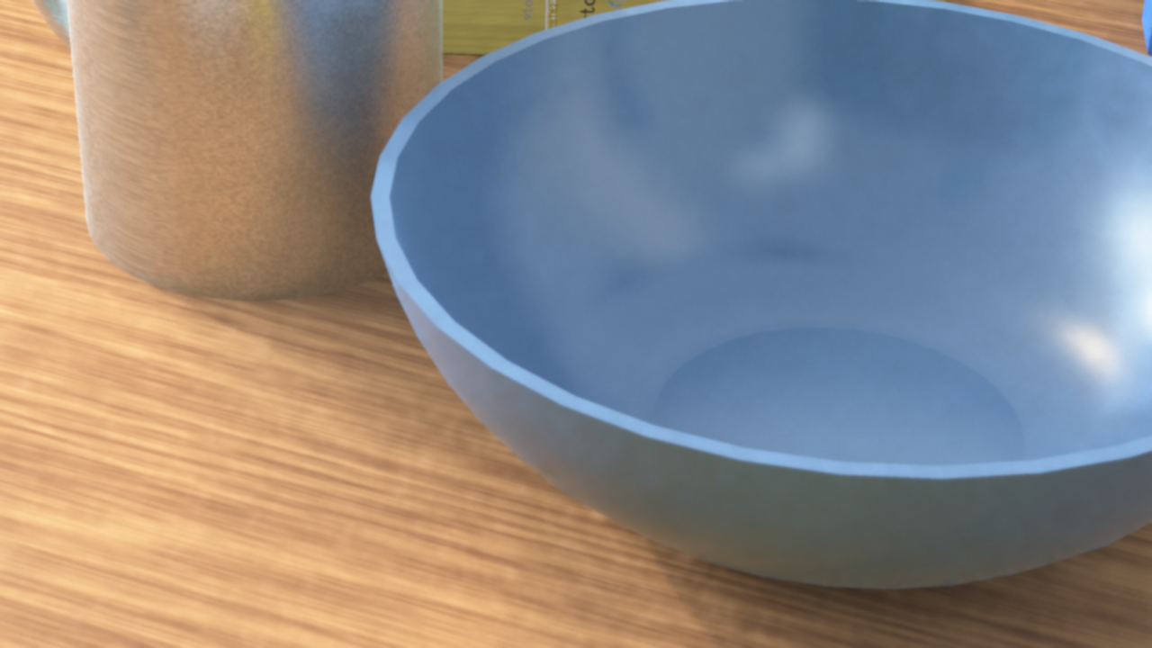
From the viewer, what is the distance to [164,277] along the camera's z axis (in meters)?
0.479

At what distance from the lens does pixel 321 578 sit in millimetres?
406

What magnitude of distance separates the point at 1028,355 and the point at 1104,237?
26mm

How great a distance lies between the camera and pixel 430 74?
1.573ft

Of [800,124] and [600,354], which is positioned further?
[800,124]

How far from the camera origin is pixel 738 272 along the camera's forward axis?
475mm

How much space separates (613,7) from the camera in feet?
1.838

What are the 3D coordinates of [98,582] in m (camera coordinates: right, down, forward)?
(-0.076, 0.041, 0.404)

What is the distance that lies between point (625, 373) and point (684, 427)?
1.8cm

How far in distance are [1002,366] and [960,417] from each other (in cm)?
1.8

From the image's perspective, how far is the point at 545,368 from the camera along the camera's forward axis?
440 mm

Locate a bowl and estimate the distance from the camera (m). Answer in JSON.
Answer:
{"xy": [798, 279], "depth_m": 0.476}

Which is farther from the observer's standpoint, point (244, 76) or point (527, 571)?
point (244, 76)

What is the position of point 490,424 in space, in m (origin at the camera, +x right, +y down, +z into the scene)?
(-0.013, 0.015, 0.388)

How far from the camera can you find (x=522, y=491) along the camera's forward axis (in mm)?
428

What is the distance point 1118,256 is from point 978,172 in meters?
0.033

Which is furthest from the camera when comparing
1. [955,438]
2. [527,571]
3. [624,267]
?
[624,267]

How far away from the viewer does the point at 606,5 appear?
560 millimetres
